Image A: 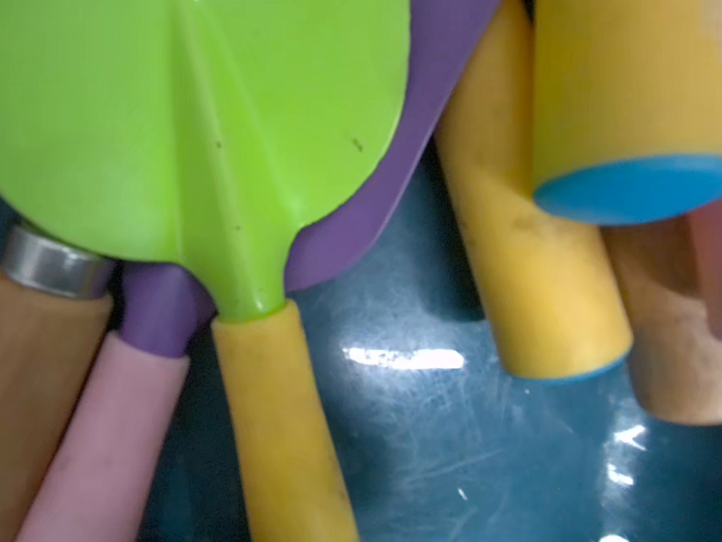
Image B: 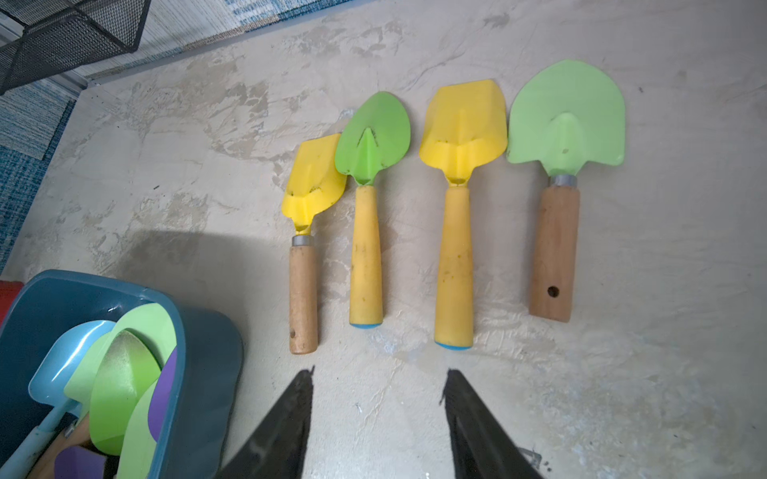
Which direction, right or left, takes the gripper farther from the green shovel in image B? left
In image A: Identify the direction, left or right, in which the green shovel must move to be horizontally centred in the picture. right
